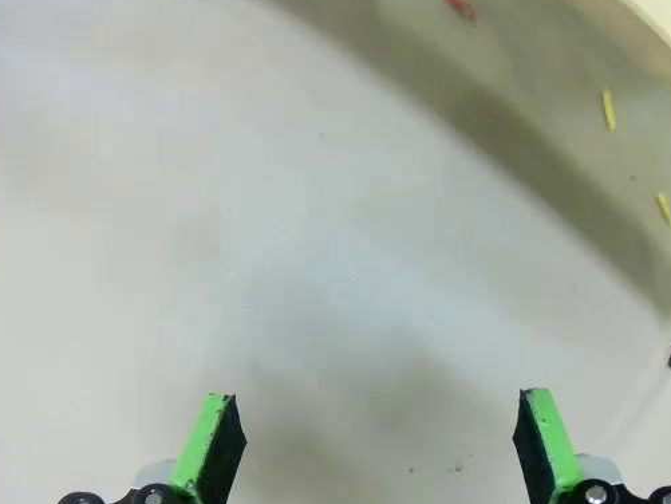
Query: camera to the point at (x=40, y=237) distance pls
I need it in millimeters. A rough figure will do. Leave out the unit.
Result: 246
Query: how far is it the point at (x=364, y=35) to the point at (x=194, y=350)
I need it in millimeters. A rough figure will do. Leave out the unit.
Result: 203
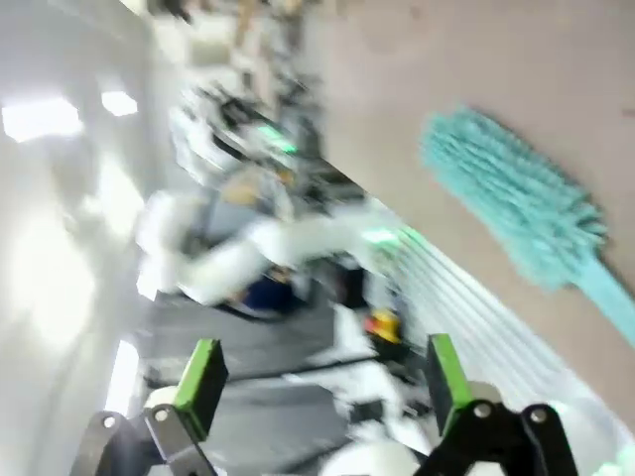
Query: camera to the point at (x=589, y=317) distance pls
I need it in millimeters. A rough figure will do. Leave out the unit.
Result: 287
Query: how far is it the point at (x=99, y=312) to the point at (x=567, y=361)
I need it in millimeters. A rough figure will do. Leave out the unit.
Result: 3861
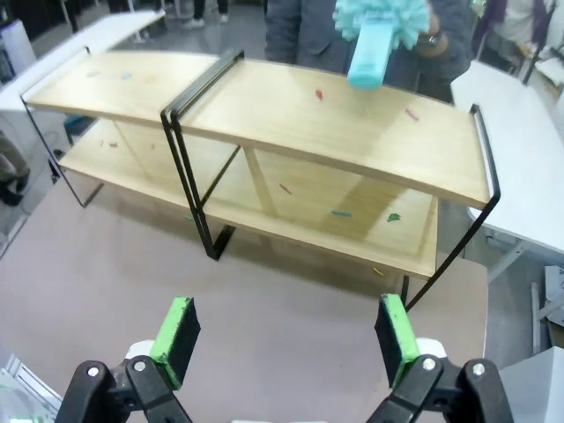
Query: camera to the point at (x=53, y=57) distance pls
I need it in millimeters. A rough figure will do. Leave out the unit.
Result: 1481
Query: how far is it the point at (x=461, y=341) to the point at (x=55, y=332)
I need it in millimeters. A rough figure will do. Leave out the unit.
Result: 855
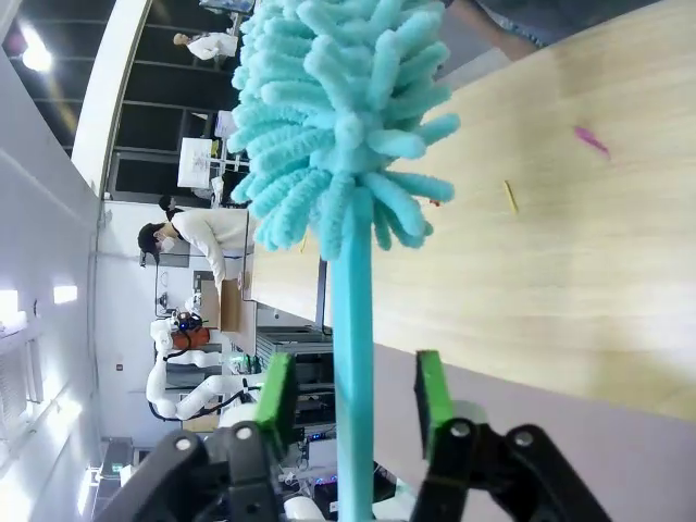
Query: camera to the point at (x=475, y=384) distance pls
I need it in millimeters. A rough figure will do. Leave out the unit.
Result: 674
Query: how far is it the point at (x=224, y=259) to the point at (x=475, y=384)
I need it in millimeters. A rough figure will do. Leave out the unit.
Result: 1924
